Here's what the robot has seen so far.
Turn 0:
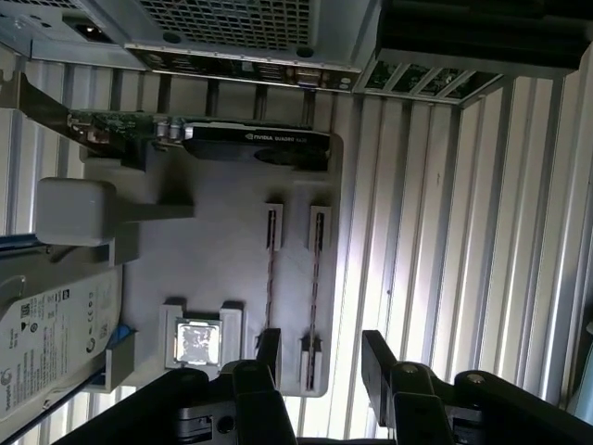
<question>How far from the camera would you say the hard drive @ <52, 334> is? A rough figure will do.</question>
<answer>21 centimeters</answer>
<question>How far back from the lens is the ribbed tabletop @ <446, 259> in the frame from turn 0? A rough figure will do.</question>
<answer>30 centimeters</answer>
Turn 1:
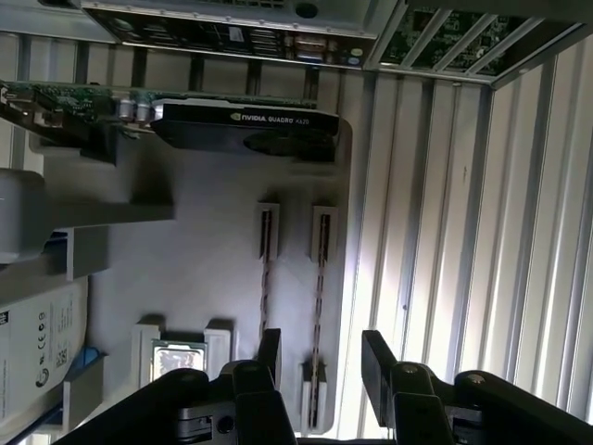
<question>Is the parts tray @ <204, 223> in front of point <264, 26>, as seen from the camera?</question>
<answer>nope</answer>
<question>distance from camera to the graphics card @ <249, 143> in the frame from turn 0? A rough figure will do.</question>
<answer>22 centimeters</answer>
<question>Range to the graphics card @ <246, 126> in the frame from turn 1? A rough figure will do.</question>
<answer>17 centimeters</answer>
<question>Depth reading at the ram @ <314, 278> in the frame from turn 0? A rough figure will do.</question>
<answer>29 centimeters</answer>
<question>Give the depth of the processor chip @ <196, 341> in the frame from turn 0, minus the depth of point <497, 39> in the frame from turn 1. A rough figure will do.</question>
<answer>10 centimeters</answer>
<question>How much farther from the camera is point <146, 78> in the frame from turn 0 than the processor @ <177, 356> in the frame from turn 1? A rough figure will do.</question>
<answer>5 centimeters</answer>
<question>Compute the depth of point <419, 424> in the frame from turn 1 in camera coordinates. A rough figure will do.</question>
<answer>8 centimeters</answer>
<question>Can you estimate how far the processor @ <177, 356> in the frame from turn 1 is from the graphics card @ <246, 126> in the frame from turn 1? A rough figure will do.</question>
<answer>16 centimeters</answer>
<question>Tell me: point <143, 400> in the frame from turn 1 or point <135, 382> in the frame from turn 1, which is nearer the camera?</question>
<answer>point <143, 400> in the frame from turn 1</answer>
